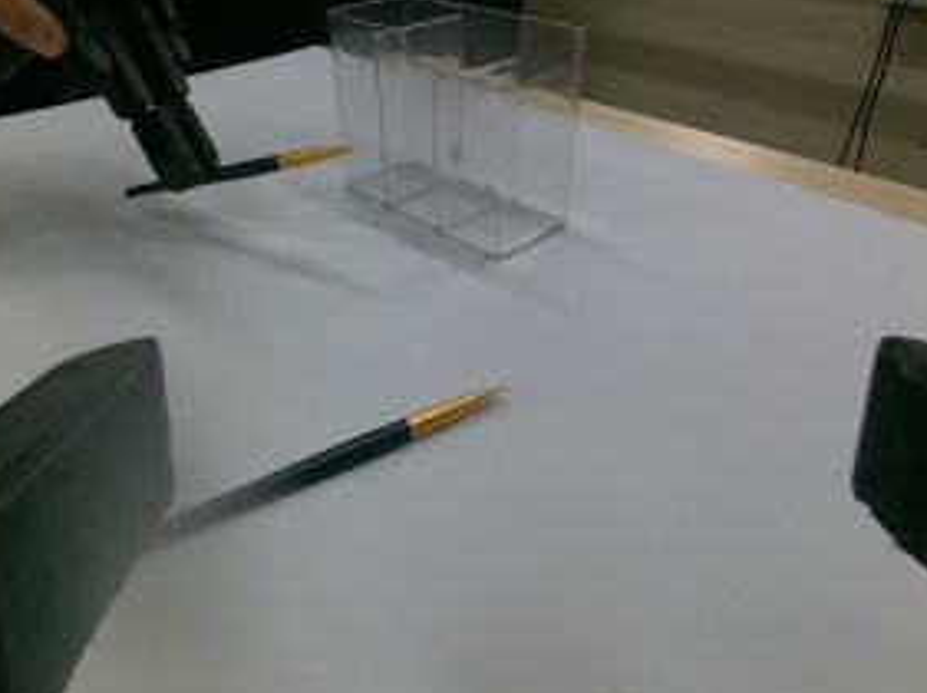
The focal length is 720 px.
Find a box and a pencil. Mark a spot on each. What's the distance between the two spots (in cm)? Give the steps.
Box: at (456, 77), depth ≈ 31.7 cm
Pencil: at (381, 440), depth ≈ 24.0 cm
Gap across the image ≈ 14.9 cm
Depth gap = 31.7 - 24.0 = 7.7 cm
Distance = √(gap across the image² + depth gap²) = √(14.9² + 7.7²) = 16.8 cm
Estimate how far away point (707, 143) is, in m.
0.530
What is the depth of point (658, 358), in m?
0.282
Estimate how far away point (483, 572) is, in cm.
20.1
